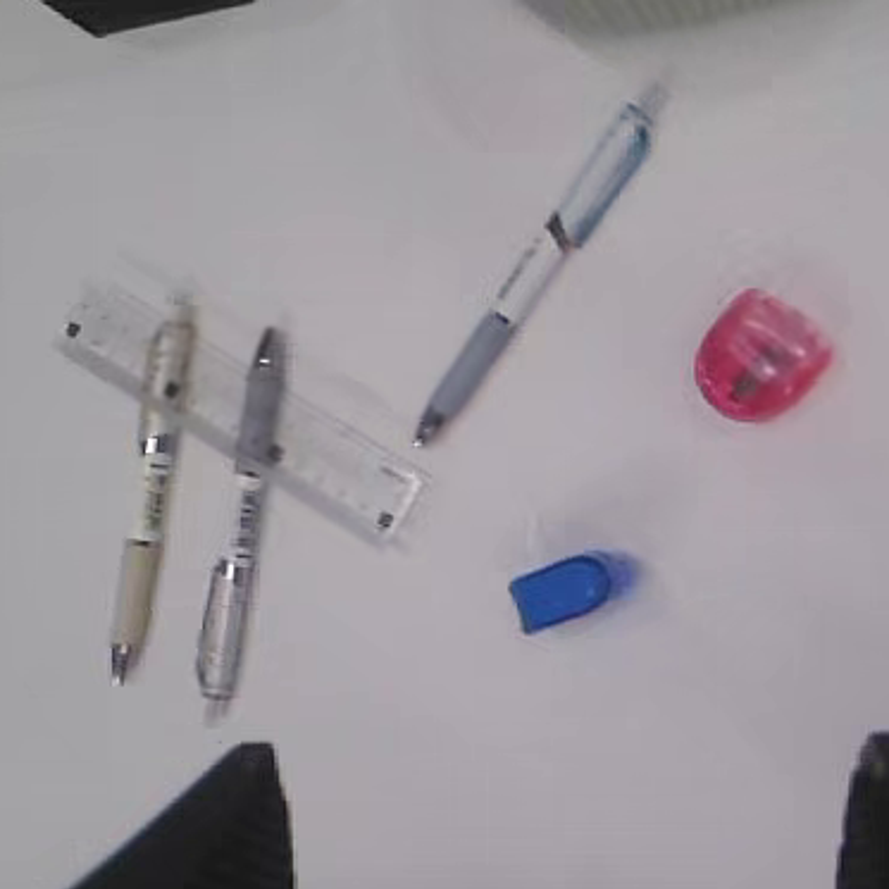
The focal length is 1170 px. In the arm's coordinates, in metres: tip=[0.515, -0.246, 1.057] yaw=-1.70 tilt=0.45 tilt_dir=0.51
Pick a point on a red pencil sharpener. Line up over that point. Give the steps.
Red pencil sharpener: at (763, 356)
Where the gripper would land: (776, 545)
Error right in the picture ~ -0.004 m
Error up in the picture ~ 0.063 m
Picture right, in the arm's axes = (cos(yaw), sin(yaw)) = (cos(-1.70), sin(-1.70)) = (-0.129, -0.992)
Picture up, in the arm's axes = (-sin(yaw), cos(yaw)) = (0.992, -0.129)
Move = error right * picture right + error up * picture up = -0.004 * (-0.129, -0.992) + 0.063 * (0.992, -0.129) = (0.063, -0.004) m
Goal = tip + move = (0.515, -0.246) + (0.063, -0.004) = (0.578, -0.250) m
Distance to move = sqrt(0.063**2 + (-0.004)**2) = 0.063 m
Lined up already (within 0.02 m)? 0.063 >= 0.02, so no
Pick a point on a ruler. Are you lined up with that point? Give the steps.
Ruler: at (334, 465)
Where the gripper would land: (776, 545)
Error right in the picture ~ -0.163 m
Error up in the picture ~ 0.028 m
Picture right, in the arm's axes = (cos(yaw), sin(yaw)) = (cos(-1.70), sin(-1.70)) = (-0.129, -0.992)
Picture up, in the arm's axes = (-sin(yaw), cos(yaw)) = (0.992, -0.129)
Move = error right * picture right + error up * picture up = -0.163 * (-0.129, -0.992) + 0.028 * (0.992, -0.129) = (0.049, 0.158) m
Goal = tip + move = (0.515, -0.246) + (0.049, 0.158) = (0.564, -0.088) m
Distance to move = sqrt(0.049**2 + 0.158**2) = 0.165 m
Lined up (within 0.02 m)? 0.165 >= 0.02, so no
